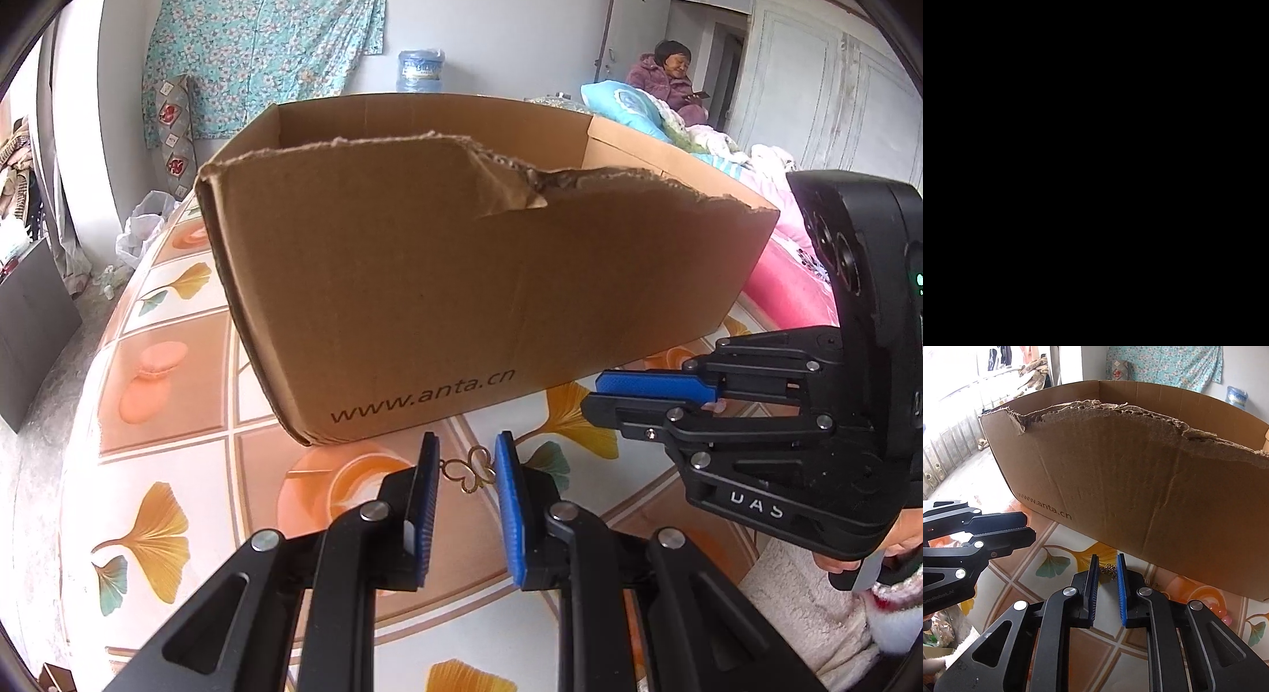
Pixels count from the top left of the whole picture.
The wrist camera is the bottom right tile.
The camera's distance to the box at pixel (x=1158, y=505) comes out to 3.1 inches.
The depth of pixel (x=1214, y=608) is 3.6 inches.
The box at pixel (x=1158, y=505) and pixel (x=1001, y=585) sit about 5.7 inches from each other.
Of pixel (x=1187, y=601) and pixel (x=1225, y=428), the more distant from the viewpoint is pixel (x=1225, y=428).
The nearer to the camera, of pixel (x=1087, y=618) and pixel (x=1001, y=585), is pixel (x=1087, y=618).
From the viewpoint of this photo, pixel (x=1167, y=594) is 4.2 inches away.
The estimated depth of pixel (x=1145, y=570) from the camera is 4.9 inches.
